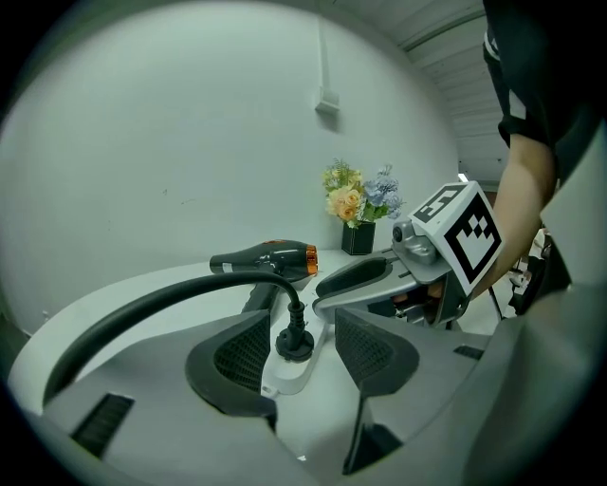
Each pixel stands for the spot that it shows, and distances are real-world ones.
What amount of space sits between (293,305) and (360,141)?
0.725m

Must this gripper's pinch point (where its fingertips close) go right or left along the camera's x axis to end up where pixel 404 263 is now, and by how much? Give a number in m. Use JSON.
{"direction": "right", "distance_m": 0.090}

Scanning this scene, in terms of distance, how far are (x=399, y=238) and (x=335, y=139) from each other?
549 millimetres

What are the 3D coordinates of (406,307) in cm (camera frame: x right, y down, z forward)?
(9.3, 5.9, 10.9)

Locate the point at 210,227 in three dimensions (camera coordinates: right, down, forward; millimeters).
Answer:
(-304, -49, 408)

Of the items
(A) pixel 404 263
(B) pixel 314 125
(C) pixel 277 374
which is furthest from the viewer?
(B) pixel 314 125

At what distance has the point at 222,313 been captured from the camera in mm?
205

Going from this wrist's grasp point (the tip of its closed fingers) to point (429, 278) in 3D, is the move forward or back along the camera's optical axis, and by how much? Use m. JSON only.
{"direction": "back", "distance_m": 0.021}

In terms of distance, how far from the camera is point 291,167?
46.5 cm

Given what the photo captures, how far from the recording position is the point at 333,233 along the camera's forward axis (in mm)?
583

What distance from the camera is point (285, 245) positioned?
27.0 centimetres

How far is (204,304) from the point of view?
8.62 inches

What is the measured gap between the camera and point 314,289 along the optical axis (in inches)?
8.91

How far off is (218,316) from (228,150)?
463mm

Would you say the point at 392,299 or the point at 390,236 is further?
the point at 390,236

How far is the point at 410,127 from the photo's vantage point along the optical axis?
674 mm

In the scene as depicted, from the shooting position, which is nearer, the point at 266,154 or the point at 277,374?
the point at 277,374

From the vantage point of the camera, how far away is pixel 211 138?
0.347 meters

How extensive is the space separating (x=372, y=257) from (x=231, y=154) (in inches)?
19.14

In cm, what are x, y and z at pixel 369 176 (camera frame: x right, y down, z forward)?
(30.1, -31.2, 60.2)

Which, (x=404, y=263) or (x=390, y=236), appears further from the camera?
(x=390, y=236)

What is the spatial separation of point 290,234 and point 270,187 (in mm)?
180

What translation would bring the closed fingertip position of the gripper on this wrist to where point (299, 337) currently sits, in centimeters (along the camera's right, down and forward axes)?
(-1.3, 3.2, 0.4)

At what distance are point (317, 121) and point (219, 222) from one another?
518mm

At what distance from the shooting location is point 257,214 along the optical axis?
45.6cm

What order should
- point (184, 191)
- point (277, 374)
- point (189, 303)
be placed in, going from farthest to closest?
point (184, 191), point (189, 303), point (277, 374)

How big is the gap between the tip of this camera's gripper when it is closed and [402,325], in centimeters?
6.6
